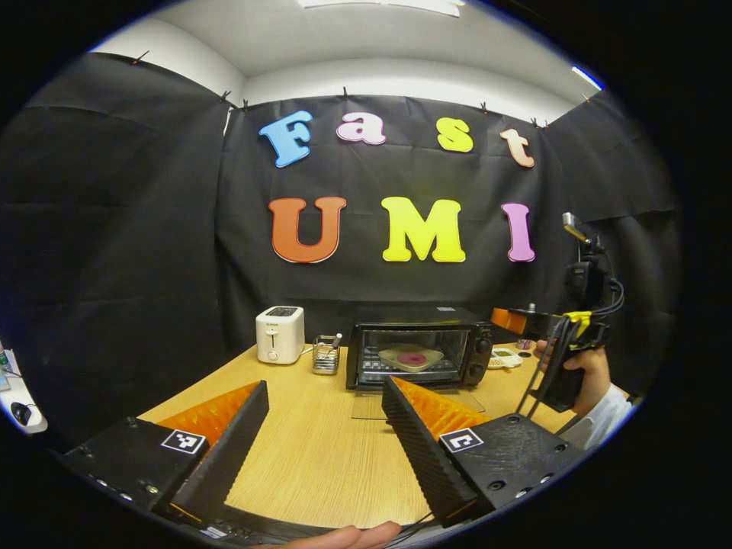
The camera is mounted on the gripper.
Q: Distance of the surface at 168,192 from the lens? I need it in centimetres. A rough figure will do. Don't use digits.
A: Sixty centimetres
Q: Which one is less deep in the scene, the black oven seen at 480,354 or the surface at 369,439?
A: The surface at 369,439
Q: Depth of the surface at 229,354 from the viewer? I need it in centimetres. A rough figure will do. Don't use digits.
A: Ninety-four centimetres
